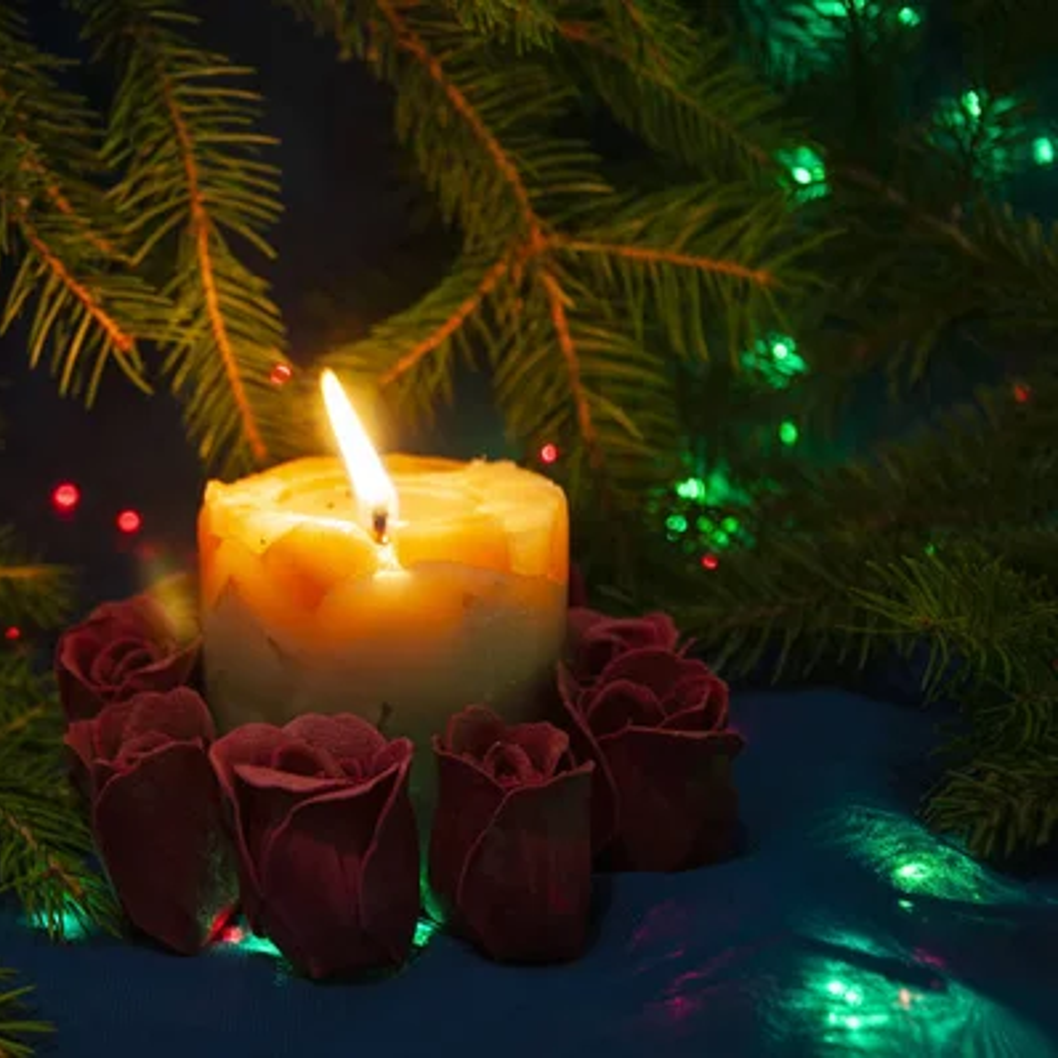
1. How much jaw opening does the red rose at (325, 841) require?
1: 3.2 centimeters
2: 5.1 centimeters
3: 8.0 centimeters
1: 3.2 centimeters
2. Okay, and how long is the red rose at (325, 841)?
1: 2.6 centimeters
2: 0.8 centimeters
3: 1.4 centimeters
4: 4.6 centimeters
4: 4.6 centimeters
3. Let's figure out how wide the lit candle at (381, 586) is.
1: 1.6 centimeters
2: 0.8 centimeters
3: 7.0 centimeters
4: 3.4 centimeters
3: 7.0 centimeters
